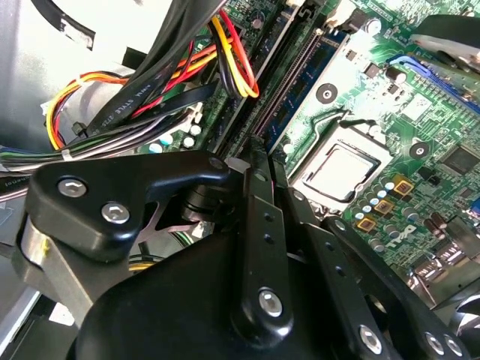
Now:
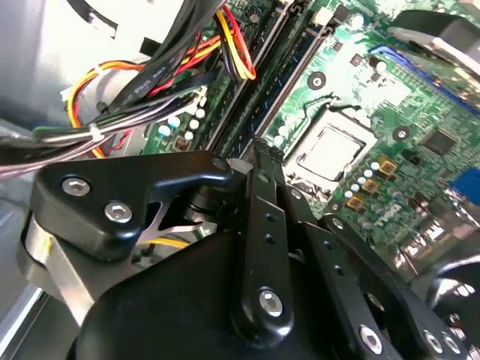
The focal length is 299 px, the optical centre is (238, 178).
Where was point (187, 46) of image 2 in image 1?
[177, 59]
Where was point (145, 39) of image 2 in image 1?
[128, 49]
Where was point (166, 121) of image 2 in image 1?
[156, 140]
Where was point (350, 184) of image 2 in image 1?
[362, 205]
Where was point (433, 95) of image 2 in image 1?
[457, 109]
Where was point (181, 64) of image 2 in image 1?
[170, 79]
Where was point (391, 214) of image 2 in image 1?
[405, 236]
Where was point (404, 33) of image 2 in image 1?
[433, 42]
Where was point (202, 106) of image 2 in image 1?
[197, 123]
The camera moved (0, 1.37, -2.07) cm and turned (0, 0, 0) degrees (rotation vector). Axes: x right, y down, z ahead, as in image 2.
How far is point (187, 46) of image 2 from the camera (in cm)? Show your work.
Same point in image 1: (177, 59)
Lens distortion: small
Without the rotation = (177, 59) rotated by (0, 0, 0) degrees = (177, 59)
Shift in y = 59 - 46 = 13 px
Pixels from centre = 59 - 178 = -119 px
Depth = (focal length × move down - pixels from centre × move ahead) / shift = (299 × 1.37 - (-119) × (-2.07)) / 13 = (409.63 - 246.33) / 13 = 163.3 / 13 = 12.6 cm
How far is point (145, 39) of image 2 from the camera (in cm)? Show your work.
Same point in image 1: (128, 49)
Lens distortion: small
Without the rotation = (128, 49) rotated by (0, 0, 0) degrees = (128, 49)
Shift in x = 128 - 145 = -17 px
Pixels from centre = 128 - 238 = -110 px
Depth = (focal length × move right - pixels from centre × move ahead) / shift = (299 × 0 - (-110) × (-2.07)) / (-17) = (0 - 227.7) / (-17) = -227.7 / (-17) = 13.4 cm
